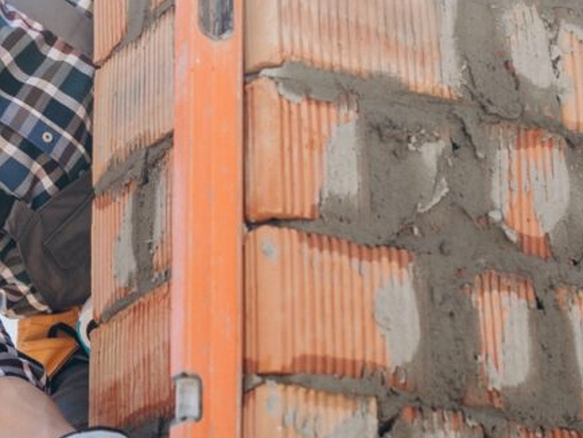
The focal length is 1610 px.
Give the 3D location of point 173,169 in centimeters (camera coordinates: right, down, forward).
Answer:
(-19, -8, 254)

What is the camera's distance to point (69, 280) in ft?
11.5

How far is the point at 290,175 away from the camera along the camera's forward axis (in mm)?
2472

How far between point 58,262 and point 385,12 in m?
1.12

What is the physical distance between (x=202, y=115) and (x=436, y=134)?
0.42m

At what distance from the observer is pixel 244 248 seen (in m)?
2.43

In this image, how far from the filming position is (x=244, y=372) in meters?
2.38

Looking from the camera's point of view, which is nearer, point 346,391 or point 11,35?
point 346,391

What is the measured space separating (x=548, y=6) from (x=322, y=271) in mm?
709

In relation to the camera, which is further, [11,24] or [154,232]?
[11,24]

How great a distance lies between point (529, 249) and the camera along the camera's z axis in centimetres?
267

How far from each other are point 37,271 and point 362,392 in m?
1.24

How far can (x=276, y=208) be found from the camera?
8.01ft

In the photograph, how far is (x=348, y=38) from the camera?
2.58 meters

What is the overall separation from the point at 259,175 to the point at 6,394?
0.76 meters

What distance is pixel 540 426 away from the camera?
8.49 ft

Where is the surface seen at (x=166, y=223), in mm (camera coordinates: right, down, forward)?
(-204, 7, 2623)

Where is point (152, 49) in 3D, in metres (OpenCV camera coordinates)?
(-0.24, -0.29, 2.74)

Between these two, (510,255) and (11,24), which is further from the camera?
(11,24)

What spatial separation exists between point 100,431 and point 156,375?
5.1 inches

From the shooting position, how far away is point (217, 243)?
238 cm
